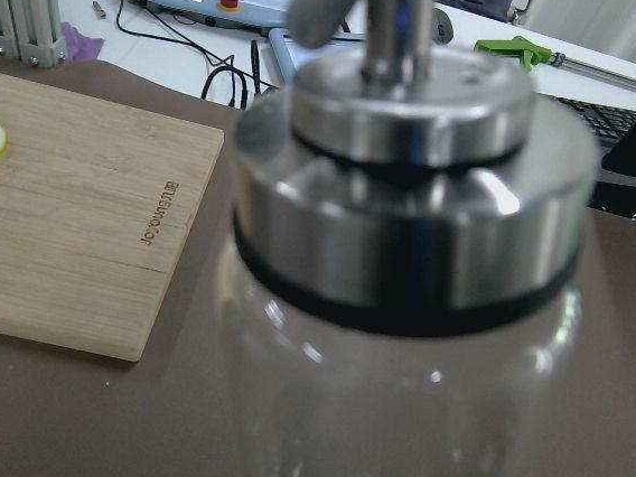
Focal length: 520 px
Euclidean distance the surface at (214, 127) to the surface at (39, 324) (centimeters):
25.7
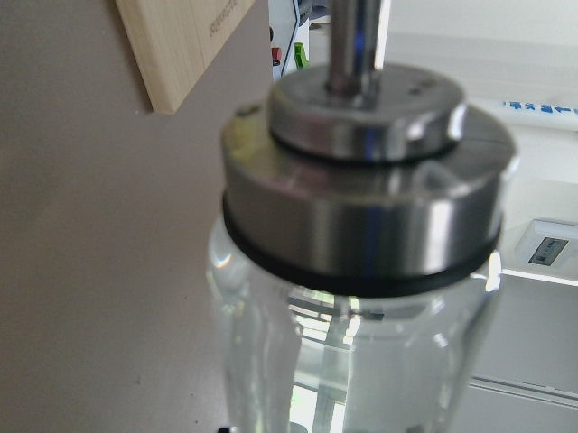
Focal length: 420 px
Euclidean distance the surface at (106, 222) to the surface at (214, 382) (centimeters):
36.9
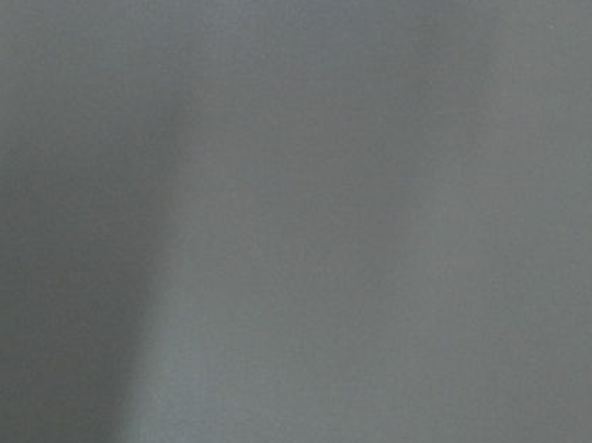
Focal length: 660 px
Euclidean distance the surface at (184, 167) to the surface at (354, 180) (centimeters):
9.0
